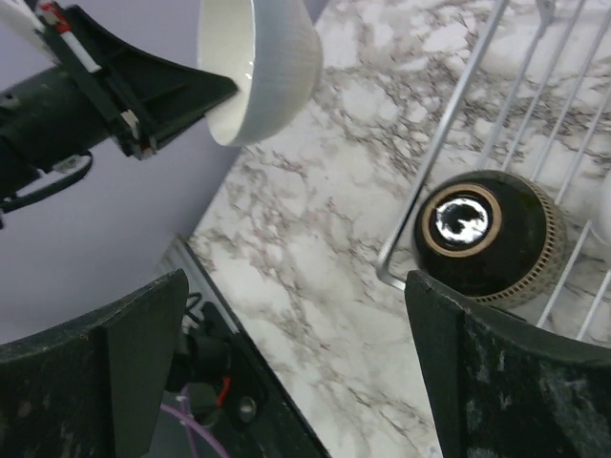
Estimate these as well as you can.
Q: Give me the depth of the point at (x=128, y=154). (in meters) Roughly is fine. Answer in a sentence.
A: Relative to the camera, the point at (x=128, y=154) sits at a depth of 0.29 m.
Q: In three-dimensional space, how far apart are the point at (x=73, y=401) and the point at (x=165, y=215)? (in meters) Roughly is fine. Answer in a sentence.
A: Between the point at (x=73, y=401) and the point at (x=165, y=215), the distance is 0.65 m.
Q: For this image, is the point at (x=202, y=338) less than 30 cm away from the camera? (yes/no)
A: no
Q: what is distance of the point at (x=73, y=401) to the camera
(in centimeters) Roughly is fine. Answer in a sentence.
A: The range from the camera to the point at (x=73, y=401) is 8 cm.
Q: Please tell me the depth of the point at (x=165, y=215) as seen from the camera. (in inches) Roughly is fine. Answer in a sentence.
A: Seen from the camera, the point at (x=165, y=215) lies at a depth of 27 in.
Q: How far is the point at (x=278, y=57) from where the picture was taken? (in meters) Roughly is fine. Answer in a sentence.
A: From the lens, the point at (x=278, y=57) is about 0.22 m away.
